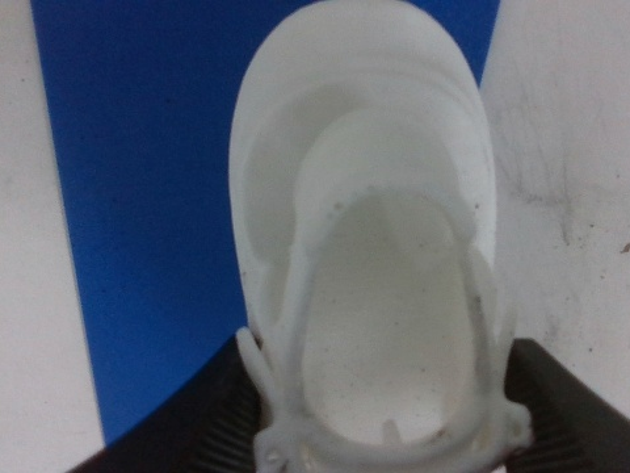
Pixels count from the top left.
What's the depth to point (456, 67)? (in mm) 143 mm.
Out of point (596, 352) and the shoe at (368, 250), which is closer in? The shoe at (368, 250).
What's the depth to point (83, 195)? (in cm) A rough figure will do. 17 cm.
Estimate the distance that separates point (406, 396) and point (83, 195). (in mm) 102 mm.
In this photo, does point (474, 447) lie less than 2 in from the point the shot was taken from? No.
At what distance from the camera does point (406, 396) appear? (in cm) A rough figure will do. 14 cm.
